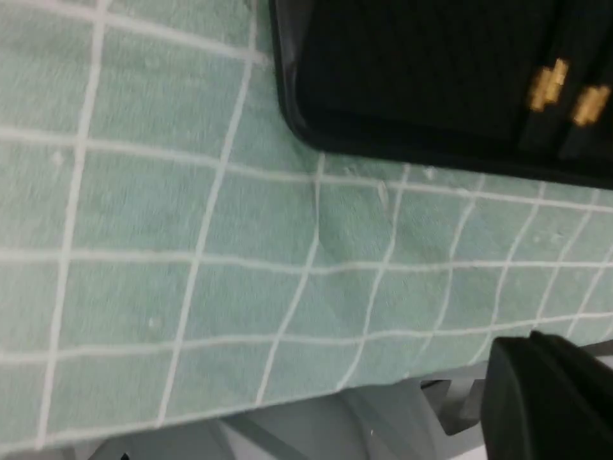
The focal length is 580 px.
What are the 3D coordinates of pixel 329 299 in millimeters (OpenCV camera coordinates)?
(11, 33, 270)

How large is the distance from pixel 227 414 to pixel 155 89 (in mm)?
158

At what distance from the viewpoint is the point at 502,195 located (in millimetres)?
300

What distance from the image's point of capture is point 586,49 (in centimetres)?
27.5

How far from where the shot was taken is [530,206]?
1.034ft

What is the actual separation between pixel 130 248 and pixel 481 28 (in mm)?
167

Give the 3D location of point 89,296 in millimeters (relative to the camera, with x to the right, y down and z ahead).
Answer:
(-79, 24, 210)

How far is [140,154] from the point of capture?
7.73 inches

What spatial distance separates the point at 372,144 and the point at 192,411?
14.3cm

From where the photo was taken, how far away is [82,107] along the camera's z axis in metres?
0.18

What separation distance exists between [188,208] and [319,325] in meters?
0.10

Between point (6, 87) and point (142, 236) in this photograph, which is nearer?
point (6, 87)

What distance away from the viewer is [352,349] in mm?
294

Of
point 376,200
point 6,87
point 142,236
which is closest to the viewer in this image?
point 6,87

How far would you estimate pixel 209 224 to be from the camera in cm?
22.1

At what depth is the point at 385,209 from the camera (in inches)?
10.36

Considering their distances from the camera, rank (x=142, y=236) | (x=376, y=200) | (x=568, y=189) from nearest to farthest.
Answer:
1. (x=142, y=236)
2. (x=376, y=200)
3. (x=568, y=189)

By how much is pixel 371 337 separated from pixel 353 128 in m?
0.12

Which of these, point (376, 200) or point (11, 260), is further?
point (376, 200)

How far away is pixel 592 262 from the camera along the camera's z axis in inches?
14.60

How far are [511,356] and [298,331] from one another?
0.17 metres

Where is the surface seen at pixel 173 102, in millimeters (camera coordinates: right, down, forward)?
(-45, -43, 195)

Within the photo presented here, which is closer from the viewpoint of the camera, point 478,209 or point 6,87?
point 6,87
